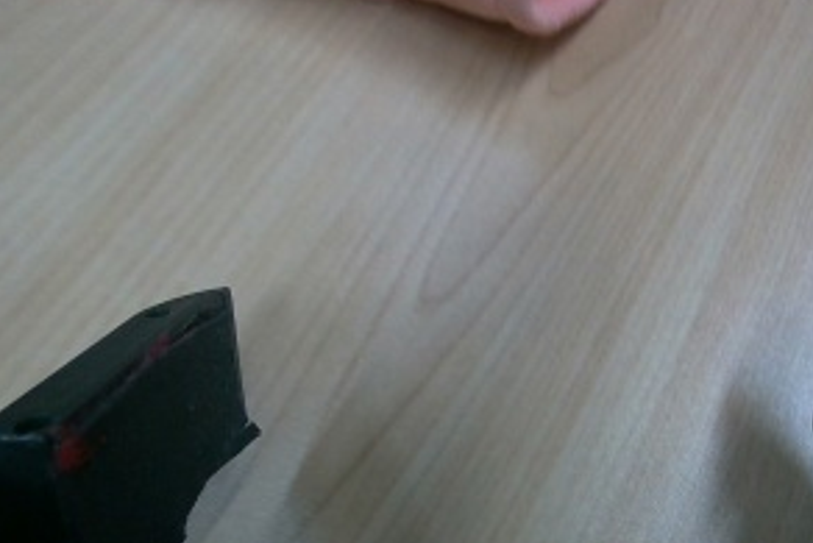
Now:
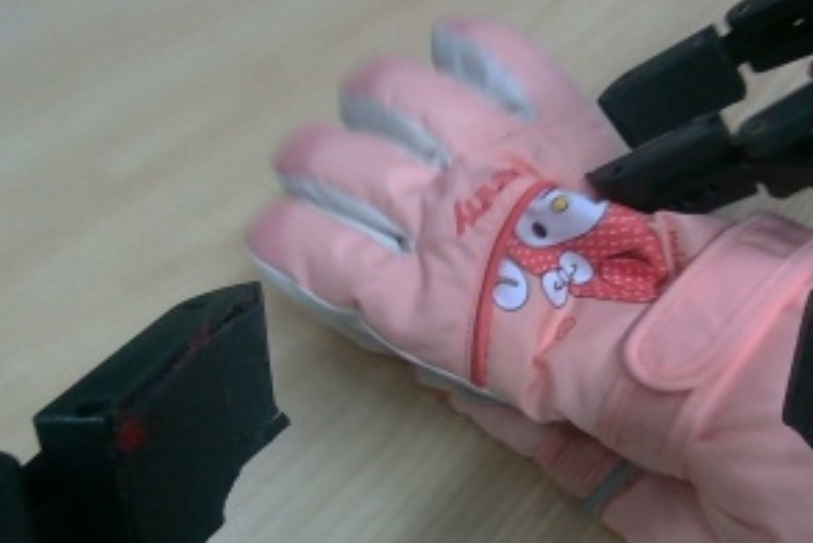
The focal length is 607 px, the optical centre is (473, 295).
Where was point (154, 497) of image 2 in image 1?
on the gripper
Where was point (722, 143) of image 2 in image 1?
moved
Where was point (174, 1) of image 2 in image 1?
out of view
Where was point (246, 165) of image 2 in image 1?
out of view
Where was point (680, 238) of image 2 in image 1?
moved
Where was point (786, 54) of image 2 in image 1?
moved
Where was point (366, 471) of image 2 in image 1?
[132, 61]
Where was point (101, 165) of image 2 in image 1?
out of view
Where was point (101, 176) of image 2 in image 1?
out of view
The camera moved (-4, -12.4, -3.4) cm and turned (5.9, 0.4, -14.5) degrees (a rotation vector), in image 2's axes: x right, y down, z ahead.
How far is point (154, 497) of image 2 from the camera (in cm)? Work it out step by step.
In image 1: it moves with the camera, so can't triangulate
Depth ≈ 6.7 cm
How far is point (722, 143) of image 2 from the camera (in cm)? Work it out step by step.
In image 1: it moved, so can't triangulate
Depth ≈ 14.8 cm
